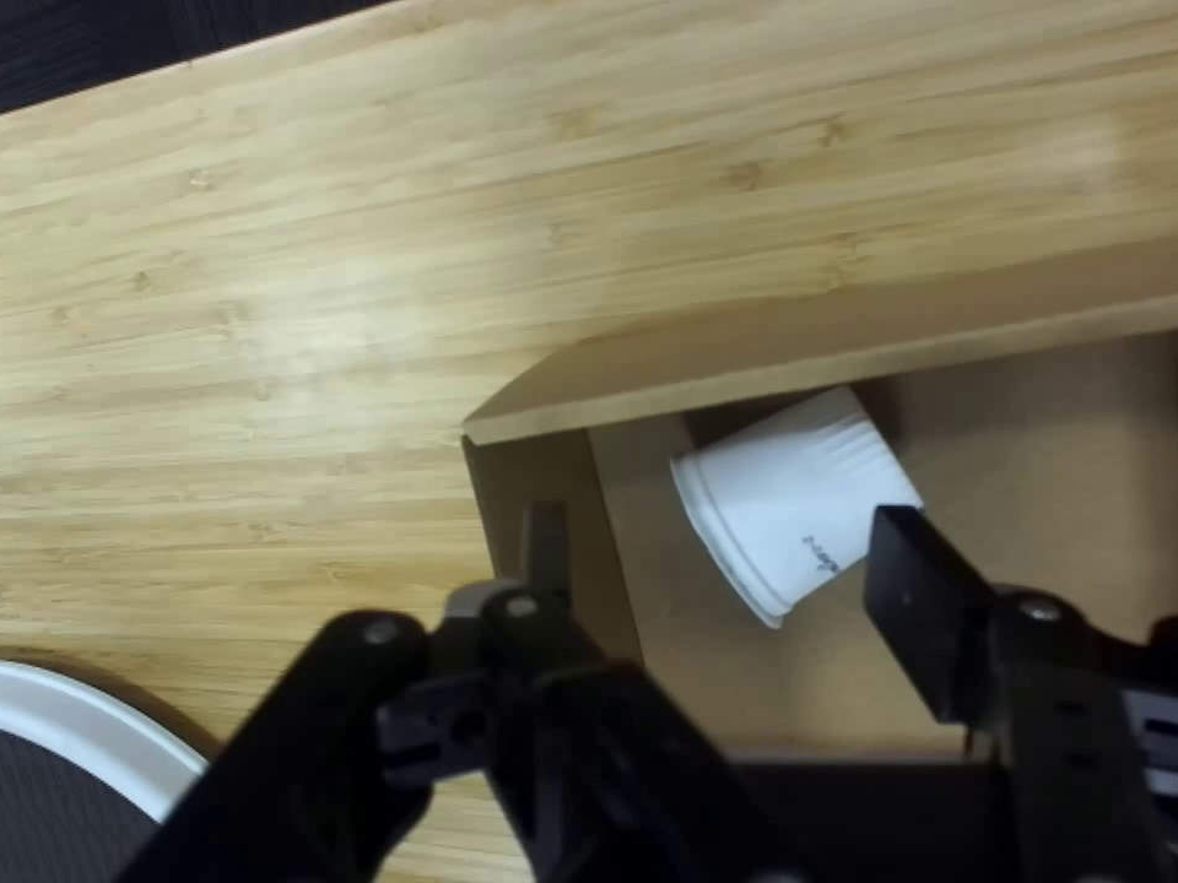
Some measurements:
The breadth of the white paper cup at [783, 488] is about 1.8 inches.
